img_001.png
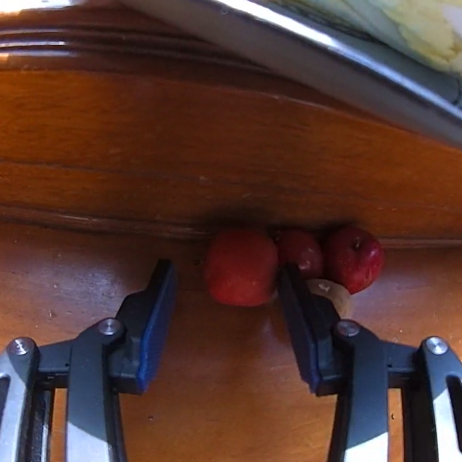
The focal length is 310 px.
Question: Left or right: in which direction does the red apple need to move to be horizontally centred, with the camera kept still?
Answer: left

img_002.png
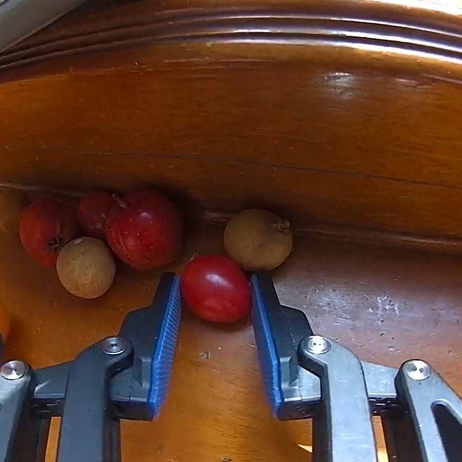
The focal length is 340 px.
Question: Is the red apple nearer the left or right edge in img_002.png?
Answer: left

